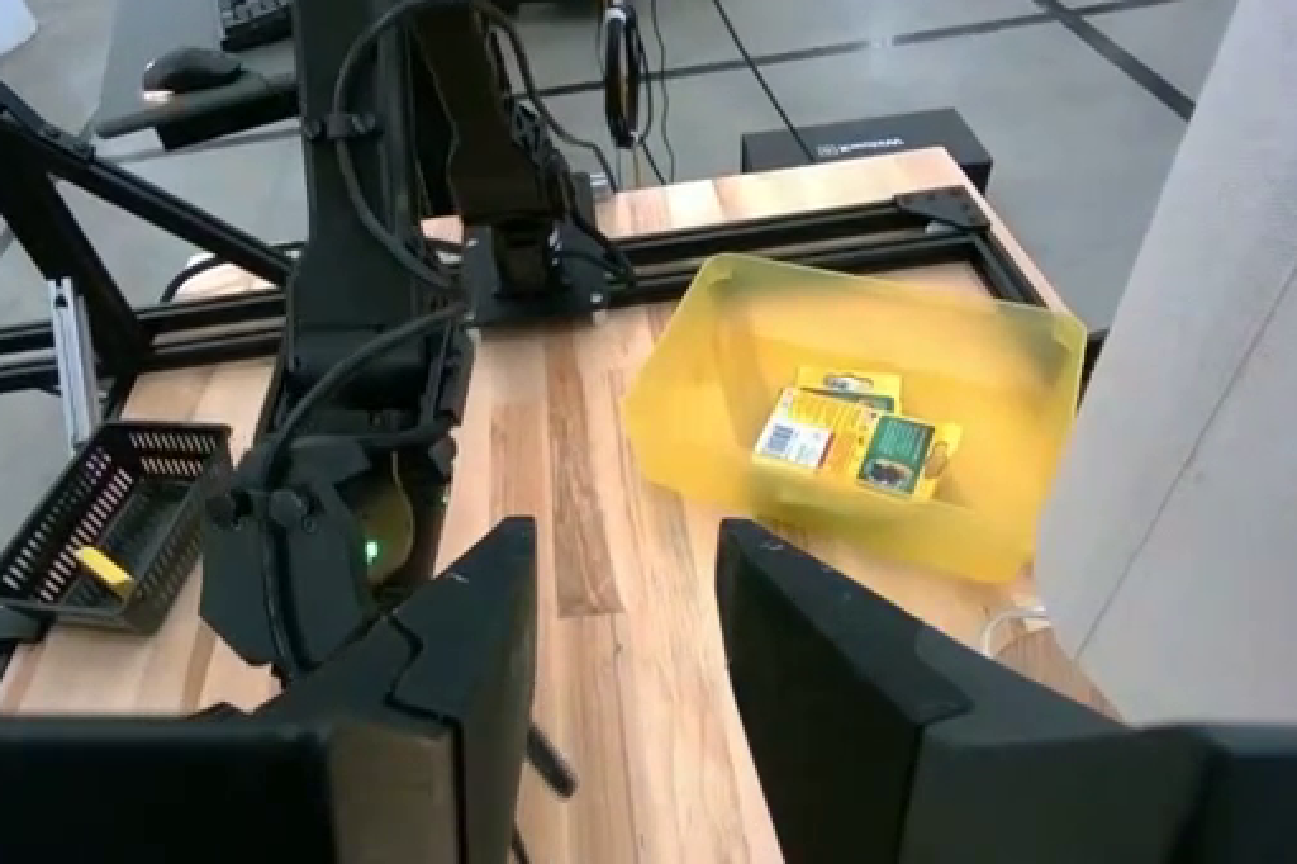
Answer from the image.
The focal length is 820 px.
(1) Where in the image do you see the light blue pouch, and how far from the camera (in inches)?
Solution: I can't answer that: there isn't a light blue pouch in the photo.
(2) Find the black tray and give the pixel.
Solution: <112, 520>
